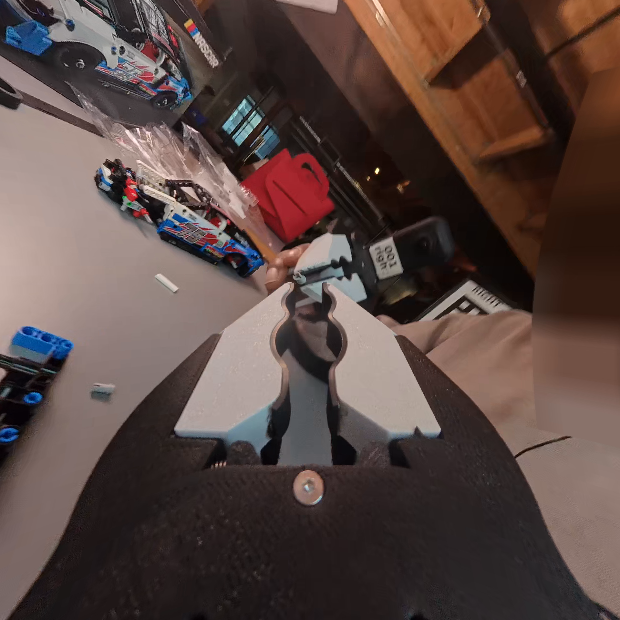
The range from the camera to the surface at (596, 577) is 0.16 meters.
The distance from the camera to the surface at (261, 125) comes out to 4.60 meters.
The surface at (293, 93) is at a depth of 4.39 meters.
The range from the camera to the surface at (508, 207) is 3.86 meters.
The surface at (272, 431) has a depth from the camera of 0.07 meters.
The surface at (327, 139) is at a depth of 4.75 meters.
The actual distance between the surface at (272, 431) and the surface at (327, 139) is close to 5.65 meters.
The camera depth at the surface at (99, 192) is 0.30 meters.
